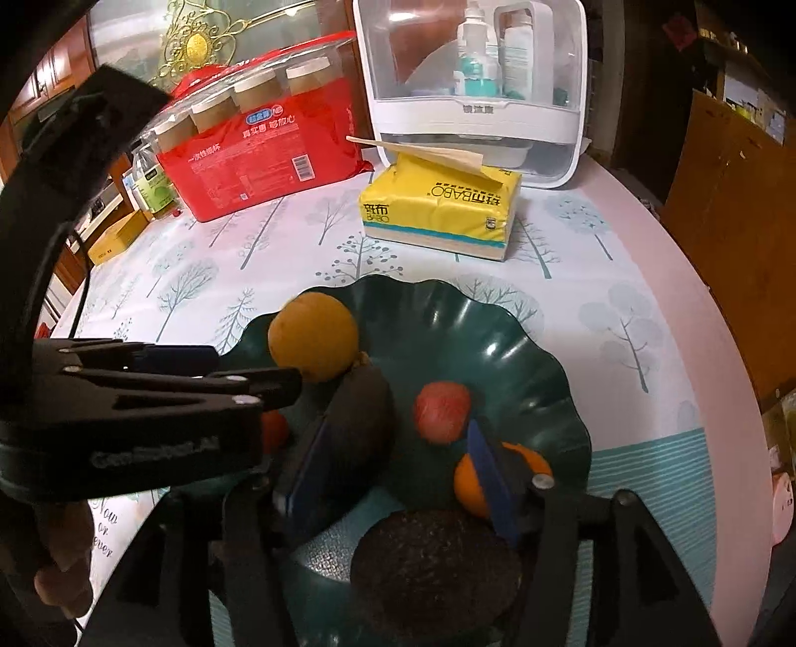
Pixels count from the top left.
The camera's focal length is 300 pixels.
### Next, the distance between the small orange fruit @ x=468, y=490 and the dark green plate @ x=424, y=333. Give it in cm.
About 10.5 centimetres apart.

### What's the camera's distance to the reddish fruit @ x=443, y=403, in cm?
Estimated at 14.6 centimetres.

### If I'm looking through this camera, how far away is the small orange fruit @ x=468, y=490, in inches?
It's about 4.5 inches away.

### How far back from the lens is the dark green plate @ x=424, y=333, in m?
Depth: 0.193 metres.

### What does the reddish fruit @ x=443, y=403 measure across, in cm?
It measures about 2.8 centimetres.

